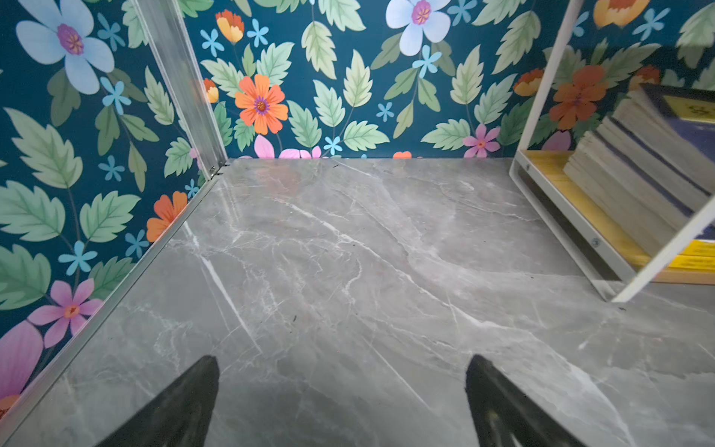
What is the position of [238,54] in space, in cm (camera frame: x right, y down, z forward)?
(-18.1, -23.9, 37.4)

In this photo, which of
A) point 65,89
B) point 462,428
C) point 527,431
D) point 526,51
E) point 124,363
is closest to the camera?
point 527,431

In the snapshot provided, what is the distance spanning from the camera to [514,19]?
354mm

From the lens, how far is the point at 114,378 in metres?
0.17

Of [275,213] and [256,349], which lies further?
[275,213]

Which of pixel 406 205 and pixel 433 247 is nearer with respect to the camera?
pixel 433 247

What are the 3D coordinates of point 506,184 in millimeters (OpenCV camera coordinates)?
(204, -49, 360)

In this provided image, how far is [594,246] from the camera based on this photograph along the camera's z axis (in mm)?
235

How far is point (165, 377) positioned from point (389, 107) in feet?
1.37

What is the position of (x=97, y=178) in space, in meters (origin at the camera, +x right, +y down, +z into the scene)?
(-0.299, -0.048, 0.273)

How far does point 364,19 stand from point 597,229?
0.35 meters

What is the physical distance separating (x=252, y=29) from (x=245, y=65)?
0.155 ft

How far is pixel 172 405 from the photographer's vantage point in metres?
0.07

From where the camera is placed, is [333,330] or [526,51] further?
[526,51]

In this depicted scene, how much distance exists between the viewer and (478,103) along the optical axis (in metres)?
0.41

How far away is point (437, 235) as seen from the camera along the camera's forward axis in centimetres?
28.6

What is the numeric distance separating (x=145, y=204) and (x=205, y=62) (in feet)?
0.73

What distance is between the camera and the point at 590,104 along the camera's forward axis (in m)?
0.41

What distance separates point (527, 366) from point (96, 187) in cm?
44.9

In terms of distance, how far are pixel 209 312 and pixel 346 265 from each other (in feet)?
0.42

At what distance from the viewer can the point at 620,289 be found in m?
0.21

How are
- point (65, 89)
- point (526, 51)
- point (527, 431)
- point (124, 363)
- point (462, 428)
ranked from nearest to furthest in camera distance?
point (527, 431)
point (462, 428)
point (124, 363)
point (65, 89)
point (526, 51)

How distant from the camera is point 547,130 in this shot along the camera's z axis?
1.424ft
